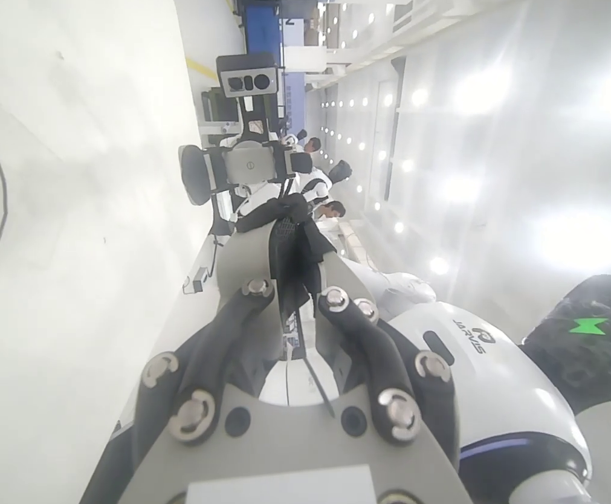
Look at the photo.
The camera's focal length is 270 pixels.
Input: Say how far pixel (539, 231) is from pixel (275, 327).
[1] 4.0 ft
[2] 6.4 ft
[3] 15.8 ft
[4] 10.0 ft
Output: 3
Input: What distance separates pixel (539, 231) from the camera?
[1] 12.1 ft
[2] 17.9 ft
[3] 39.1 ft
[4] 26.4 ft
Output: 1
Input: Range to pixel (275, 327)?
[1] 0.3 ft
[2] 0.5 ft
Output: 1
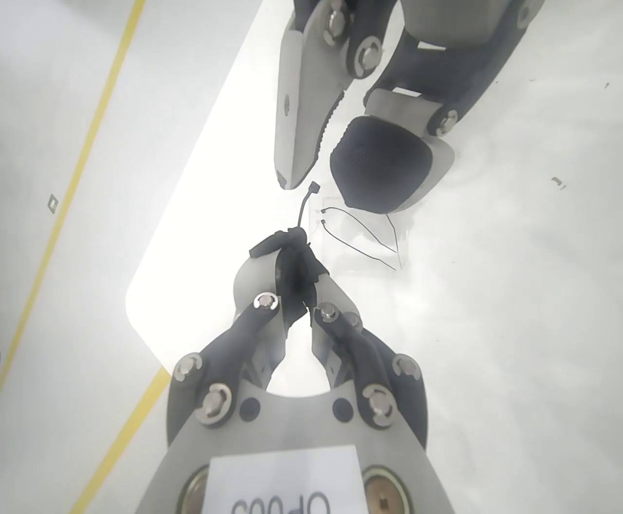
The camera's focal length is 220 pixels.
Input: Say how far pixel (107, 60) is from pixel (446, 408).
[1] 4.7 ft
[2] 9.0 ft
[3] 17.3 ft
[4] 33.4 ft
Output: 2
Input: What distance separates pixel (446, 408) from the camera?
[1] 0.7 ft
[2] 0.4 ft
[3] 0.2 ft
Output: 1
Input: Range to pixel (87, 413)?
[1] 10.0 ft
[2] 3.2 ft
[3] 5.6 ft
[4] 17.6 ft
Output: 3
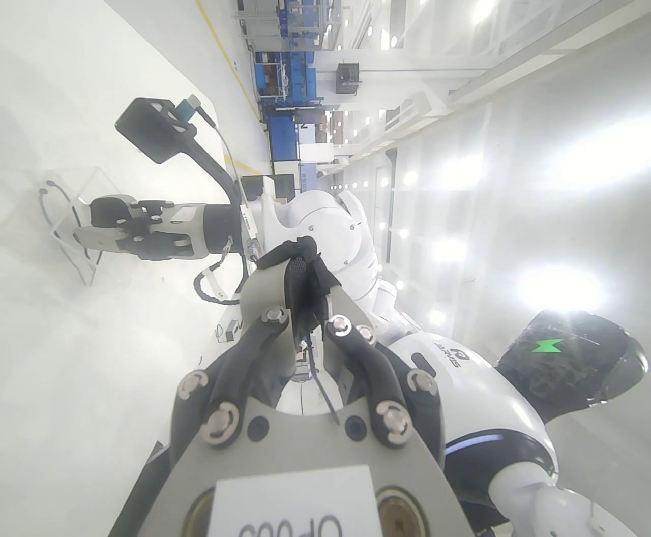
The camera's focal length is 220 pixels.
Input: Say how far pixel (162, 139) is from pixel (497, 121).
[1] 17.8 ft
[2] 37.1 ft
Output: 1
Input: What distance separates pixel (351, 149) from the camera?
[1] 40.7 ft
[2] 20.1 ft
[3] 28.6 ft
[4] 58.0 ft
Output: 2
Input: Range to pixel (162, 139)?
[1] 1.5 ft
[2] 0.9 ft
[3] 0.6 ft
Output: 3
